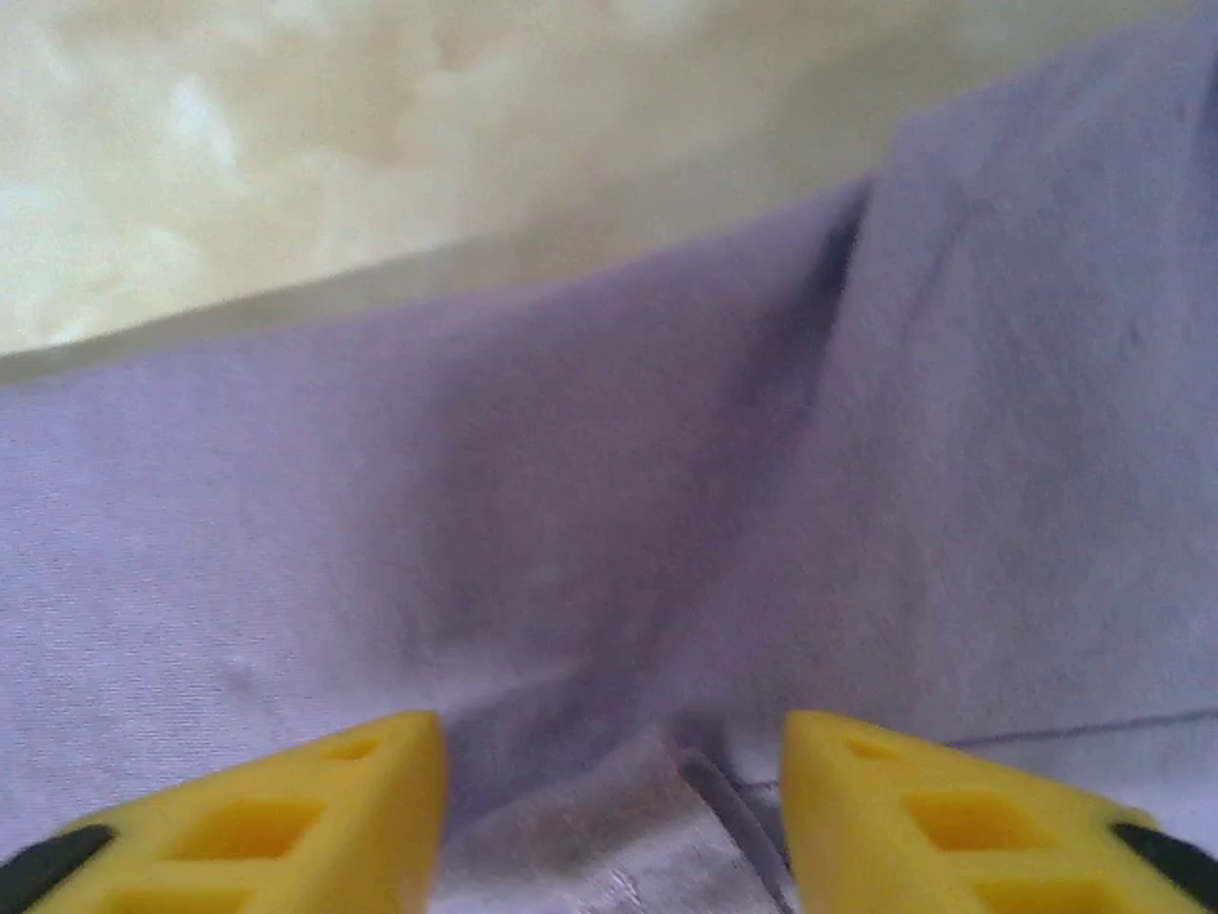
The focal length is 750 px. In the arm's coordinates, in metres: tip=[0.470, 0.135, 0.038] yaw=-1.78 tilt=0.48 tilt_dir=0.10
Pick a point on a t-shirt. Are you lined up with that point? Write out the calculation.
T-shirt: pixel (628, 553)
Spot straight below the gripper: (637, 690)
Error right in the image ≈ 0.000 m
Error up in the image ≈ 0.021 m
Image right, in the arm's axes = (cos(yaw), sin(yaw)) = (cos(-1.78), sin(-1.78)) = (-0.208, -0.978)
Image up, in the arm's axes = (-sin(yaw), cos(yaw)) = (0.978, -0.208)
Move = error right × image right + error up × image up = 0.000 × (-0.208, -0.978) + 0.021 × (0.978, -0.208) = (0.021, -0.004) m
Goal = tip + move = (0.470, 0.135) + (0.021, -0.004) = (0.491, 0.131) m
Length of the move = √(0.021² + (-0.004)²) = 0.021 m
Lined up (within 0.02 m)? 0.021 ≥ 0.02, so no
